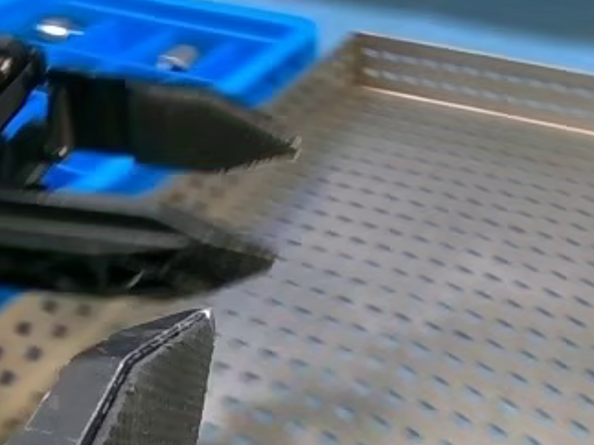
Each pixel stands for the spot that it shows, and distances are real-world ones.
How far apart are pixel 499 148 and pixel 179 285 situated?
29.8cm

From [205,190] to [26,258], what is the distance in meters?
0.199

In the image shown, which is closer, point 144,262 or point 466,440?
point 144,262

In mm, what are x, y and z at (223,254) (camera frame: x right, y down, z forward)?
(-20, 9, 200)

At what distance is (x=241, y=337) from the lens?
1.063 feet

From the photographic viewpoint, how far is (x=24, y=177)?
234 millimetres

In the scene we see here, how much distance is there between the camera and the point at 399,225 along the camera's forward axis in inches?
15.21

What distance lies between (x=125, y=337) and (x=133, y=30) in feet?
1.577

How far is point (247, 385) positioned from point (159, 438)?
0.736 ft

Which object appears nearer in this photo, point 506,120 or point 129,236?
point 129,236

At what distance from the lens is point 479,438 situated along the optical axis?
0.892ft

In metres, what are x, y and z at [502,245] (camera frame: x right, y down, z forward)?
(0.106, 0.012, 0.367)

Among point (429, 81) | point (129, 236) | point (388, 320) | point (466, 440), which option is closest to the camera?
point (129, 236)

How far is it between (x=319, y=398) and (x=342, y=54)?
0.873ft

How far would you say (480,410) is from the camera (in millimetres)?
282

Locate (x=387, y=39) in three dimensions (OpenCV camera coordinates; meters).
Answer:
(0.061, -0.123, 0.493)

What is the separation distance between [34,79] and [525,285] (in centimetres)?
23.2

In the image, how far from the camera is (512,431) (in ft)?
0.897

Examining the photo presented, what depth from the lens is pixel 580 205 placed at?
0.392 metres

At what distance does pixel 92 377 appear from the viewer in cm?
7.8

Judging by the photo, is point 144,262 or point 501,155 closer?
point 144,262

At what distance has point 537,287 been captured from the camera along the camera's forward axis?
1.115 ft

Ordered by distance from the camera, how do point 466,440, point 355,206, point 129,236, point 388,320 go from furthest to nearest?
point 355,206 → point 388,320 → point 466,440 → point 129,236
